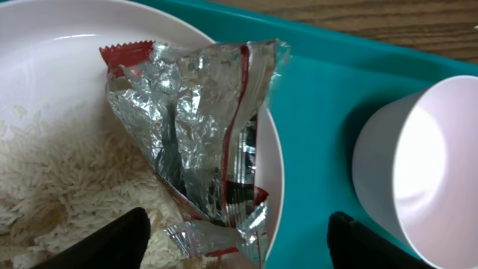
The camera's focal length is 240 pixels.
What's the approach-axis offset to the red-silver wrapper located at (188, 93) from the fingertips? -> around 0.035 meters
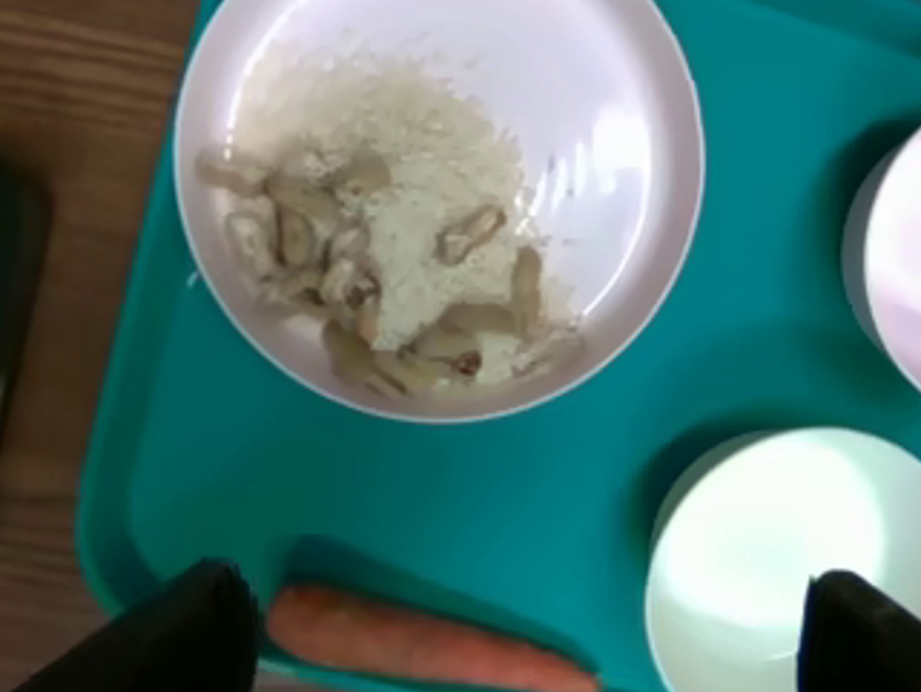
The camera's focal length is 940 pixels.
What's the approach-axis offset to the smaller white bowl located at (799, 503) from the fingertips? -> around 0.214 meters
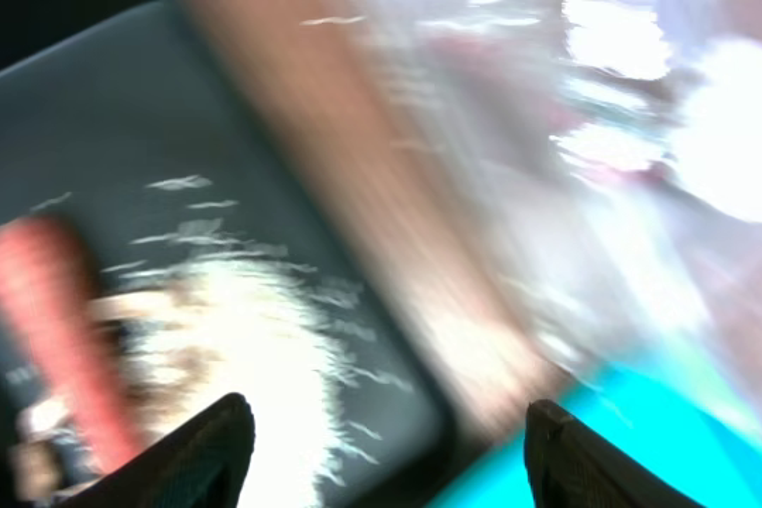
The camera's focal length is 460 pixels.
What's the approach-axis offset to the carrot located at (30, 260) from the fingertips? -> around 0.105 meters
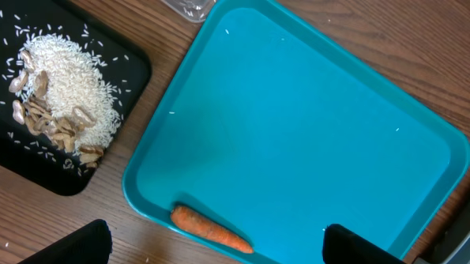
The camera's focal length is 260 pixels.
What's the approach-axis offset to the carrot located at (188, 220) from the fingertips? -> around 0.171 meters
